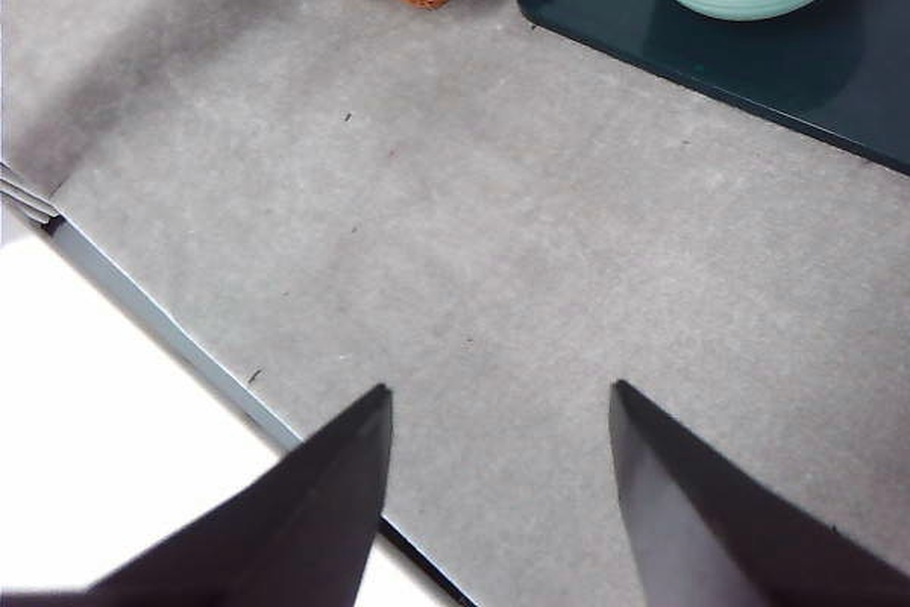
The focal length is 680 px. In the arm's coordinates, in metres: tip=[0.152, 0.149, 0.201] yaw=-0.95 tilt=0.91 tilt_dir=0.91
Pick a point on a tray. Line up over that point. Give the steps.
Tray: at (865, 72)
Where the gripper would land: (648, 516)
Gap right in the picture: about 0.119 m
Gap up in the picture: about 0.191 m
Picture right, in the arm's axes = (cos(yaw), sin(yaw)) = (cos(-0.95), sin(-0.95)) = (0.582, -0.813)
Picture up, in the arm's axes = (-sin(yaw), cos(yaw)) = (0.813, 0.582)
Move = gap right * picture right + gap up * picture up = 0.119 * (0.582, -0.813) + 0.191 * (0.813, 0.582) = (0.225, 0.014) m
New position = tip + move = (0.152, 0.149) + (0.225, 0.014) = (0.377, 0.163) m
Distance to move = sqrt(0.225^2 + 0.014^2) = 0.225 m
Lined up already (within 0.02 m)? 0.225 >= 0.02, so no
